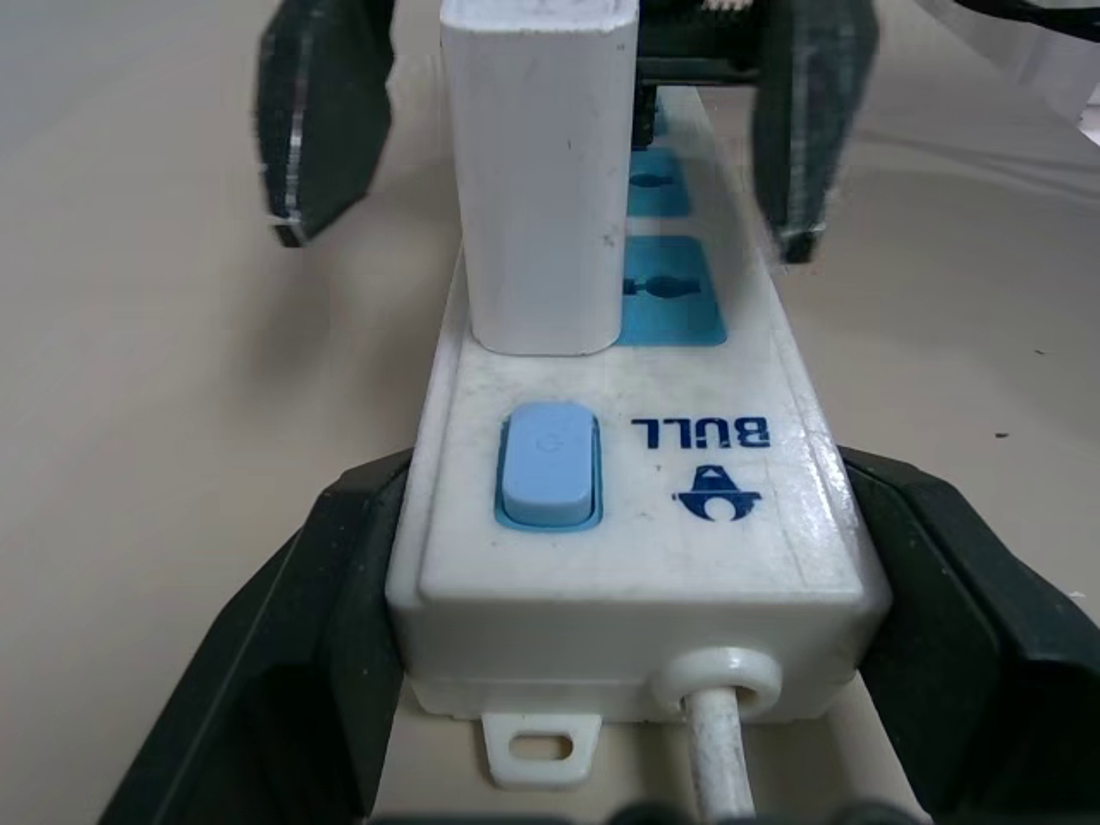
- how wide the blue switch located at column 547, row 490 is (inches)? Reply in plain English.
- The blue switch located at column 547, row 490 is roughly 0.5 in across.
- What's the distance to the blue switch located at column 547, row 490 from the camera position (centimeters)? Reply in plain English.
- In camera coordinates, the blue switch located at column 547, row 490 has a depth of 7.9 cm.
